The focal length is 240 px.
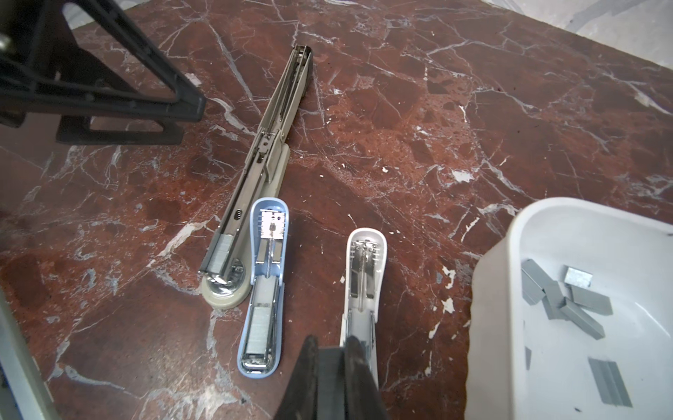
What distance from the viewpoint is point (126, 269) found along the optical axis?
0.622 ft

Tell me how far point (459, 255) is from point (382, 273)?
0.082m

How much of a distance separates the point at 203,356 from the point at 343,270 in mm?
113

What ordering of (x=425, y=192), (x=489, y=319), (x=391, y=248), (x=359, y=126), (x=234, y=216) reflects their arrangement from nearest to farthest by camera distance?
(x=489, y=319) < (x=234, y=216) < (x=391, y=248) < (x=425, y=192) < (x=359, y=126)

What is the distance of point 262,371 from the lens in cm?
15.3

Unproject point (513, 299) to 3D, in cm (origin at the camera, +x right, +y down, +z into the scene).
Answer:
(9.4, 4.2, 12.0)

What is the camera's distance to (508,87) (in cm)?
30.8

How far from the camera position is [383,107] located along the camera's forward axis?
0.934 ft

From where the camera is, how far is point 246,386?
15.5 centimetres

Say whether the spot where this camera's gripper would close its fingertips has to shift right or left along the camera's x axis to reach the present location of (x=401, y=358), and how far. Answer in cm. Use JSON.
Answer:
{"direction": "right", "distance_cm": 5.2}

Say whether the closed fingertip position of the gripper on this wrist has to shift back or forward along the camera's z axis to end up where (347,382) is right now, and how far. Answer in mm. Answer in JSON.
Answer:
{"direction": "back", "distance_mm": 26}

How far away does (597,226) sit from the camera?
0.155 m

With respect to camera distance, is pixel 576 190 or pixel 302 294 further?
pixel 576 190

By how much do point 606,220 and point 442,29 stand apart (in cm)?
35.2

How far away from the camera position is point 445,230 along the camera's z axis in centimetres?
21.2

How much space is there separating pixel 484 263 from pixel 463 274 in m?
0.027

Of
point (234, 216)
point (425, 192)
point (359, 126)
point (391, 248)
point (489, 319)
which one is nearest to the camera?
point (489, 319)

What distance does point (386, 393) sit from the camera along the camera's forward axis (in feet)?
0.511

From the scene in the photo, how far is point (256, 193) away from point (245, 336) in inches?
3.96

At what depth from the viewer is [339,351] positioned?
8.7 cm

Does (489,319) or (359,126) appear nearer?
(489,319)

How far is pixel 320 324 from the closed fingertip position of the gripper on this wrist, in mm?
84

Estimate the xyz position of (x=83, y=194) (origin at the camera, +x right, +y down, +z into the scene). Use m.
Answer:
(-0.228, -0.015, 0.221)

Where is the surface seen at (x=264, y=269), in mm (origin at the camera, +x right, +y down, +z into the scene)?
(-46, 40, 173)

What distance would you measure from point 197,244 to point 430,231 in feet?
0.663

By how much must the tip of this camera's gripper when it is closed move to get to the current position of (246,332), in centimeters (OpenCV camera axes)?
(-5.1, 2.2, 5.8)
